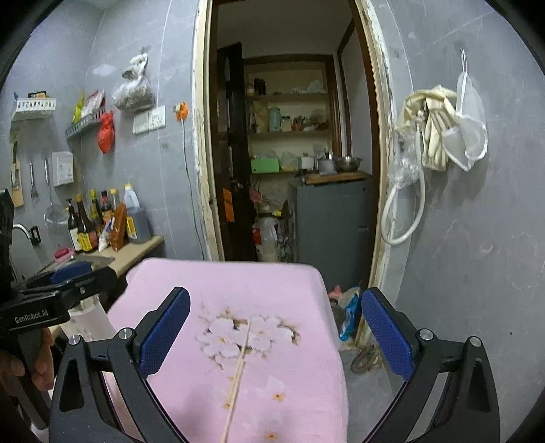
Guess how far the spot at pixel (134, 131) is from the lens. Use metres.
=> ~0.668 metres.
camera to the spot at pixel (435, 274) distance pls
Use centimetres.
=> ~55.2 centimetres.
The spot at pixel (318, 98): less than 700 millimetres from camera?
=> No.
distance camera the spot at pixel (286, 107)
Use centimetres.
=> ~181.1 centimetres.
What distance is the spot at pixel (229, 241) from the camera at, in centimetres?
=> ~97.6 centimetres.
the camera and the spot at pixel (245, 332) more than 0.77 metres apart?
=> No.
